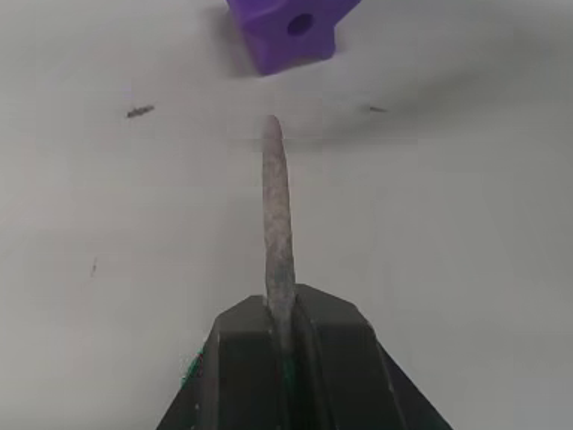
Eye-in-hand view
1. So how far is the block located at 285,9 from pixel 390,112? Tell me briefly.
The distance is about 38 mm.
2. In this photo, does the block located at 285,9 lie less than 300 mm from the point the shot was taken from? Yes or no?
Yes.
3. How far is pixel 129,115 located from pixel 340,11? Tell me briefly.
I get 61 mm.
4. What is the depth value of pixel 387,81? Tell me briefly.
Approximately 168 mm.
